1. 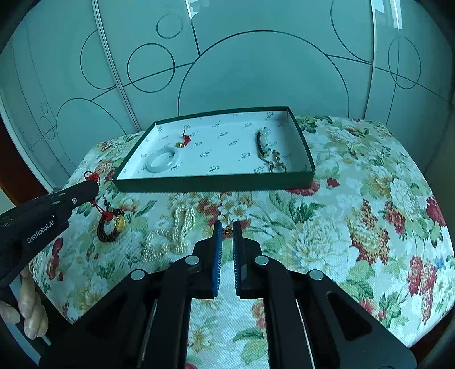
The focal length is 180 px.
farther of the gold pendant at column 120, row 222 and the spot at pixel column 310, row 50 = the spot at pixel column 310, row 50
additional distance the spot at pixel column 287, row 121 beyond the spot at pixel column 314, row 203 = 14.1 centimetres
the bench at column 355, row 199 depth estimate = 20.7 centimetres
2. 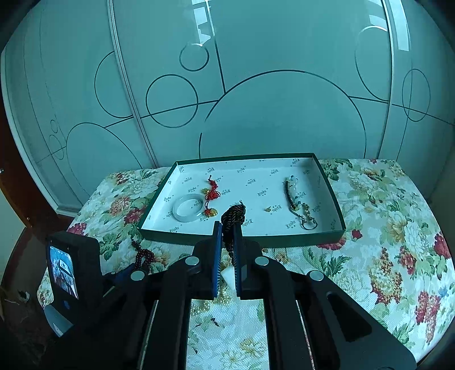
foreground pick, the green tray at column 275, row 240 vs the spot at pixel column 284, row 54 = the green tray at column 275, row 240
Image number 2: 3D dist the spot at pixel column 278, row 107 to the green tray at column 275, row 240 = 30.9 centimetres
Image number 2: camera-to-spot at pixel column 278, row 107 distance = 38.1 centimetres
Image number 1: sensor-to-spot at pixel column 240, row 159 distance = 30.0 centimetres
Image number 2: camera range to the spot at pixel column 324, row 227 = 25.1 centimetres
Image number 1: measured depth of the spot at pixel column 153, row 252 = 20.0 centimetres
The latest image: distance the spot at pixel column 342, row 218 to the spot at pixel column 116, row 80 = 61.8 centimetres
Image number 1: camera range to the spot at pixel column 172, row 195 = 26.9 centimetres
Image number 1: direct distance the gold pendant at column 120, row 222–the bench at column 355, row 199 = 36.4 centimetres
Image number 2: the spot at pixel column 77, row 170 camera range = 62.3 centimetres
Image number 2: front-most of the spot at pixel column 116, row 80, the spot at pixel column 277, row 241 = the spot at pixel column 277, row 241
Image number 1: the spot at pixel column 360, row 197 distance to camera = 20.7 centimetres
